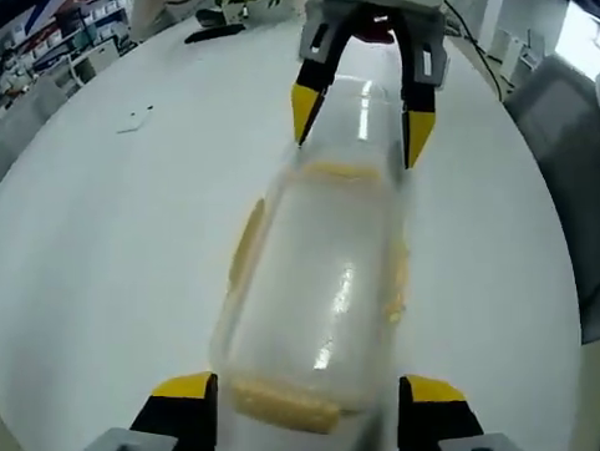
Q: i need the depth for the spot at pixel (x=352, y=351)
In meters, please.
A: 0.147
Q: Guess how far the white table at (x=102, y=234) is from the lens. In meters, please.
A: 0.210
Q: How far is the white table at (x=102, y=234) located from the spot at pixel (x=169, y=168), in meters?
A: 0.098
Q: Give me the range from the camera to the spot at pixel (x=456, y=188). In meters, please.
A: 0.219
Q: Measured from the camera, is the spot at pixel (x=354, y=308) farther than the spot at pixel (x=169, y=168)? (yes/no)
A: No
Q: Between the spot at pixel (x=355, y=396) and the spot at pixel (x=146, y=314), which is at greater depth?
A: spot at pixel (x=146, y=314)
